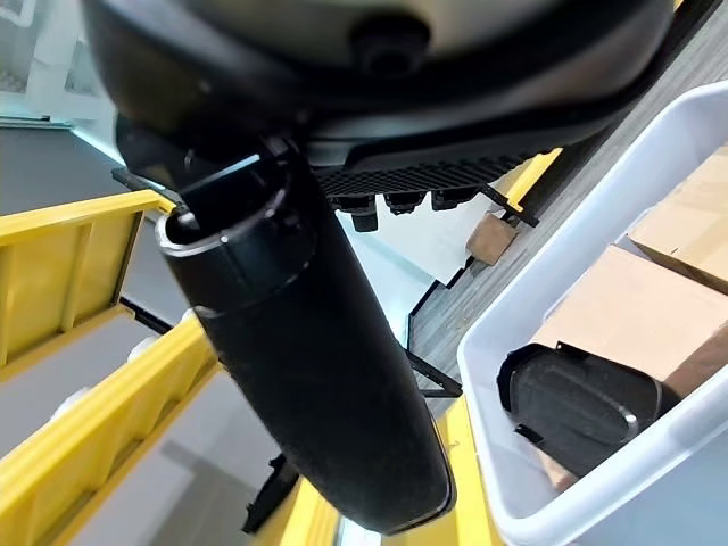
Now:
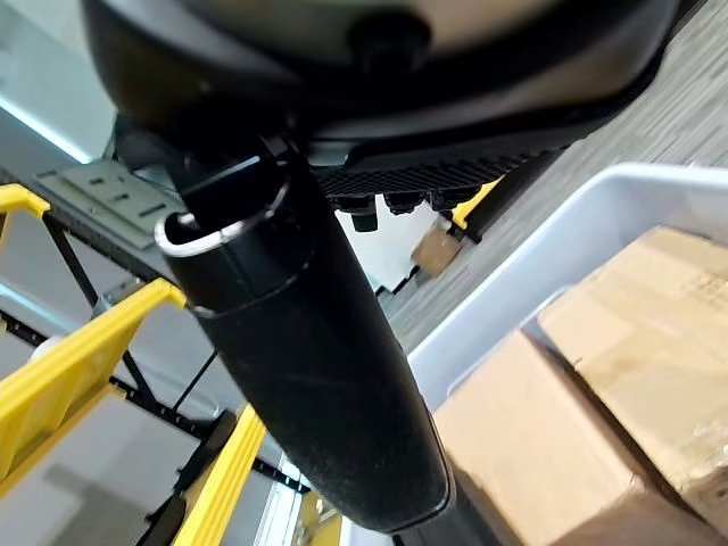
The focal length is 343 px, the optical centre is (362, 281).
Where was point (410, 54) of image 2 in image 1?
on the gripper
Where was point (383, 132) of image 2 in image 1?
on the gripper
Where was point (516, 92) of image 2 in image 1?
on the gripper
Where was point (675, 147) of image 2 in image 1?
out of view
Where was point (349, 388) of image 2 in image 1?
on the gripper
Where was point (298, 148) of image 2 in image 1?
on the gripper
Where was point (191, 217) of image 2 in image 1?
on the gripper
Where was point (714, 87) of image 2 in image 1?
out of view
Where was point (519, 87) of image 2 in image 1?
on the gripper
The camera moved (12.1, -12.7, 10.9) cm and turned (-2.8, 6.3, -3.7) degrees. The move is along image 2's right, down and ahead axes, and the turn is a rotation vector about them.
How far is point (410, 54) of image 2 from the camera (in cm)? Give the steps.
In image 1: it moves with the camera, so can't triangulate
Estimated depth: about 4.8 cm
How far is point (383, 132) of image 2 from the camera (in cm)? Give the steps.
In image 1: it moves with the camera, so can't triangulate
Estimated depth: about 5.8 cm
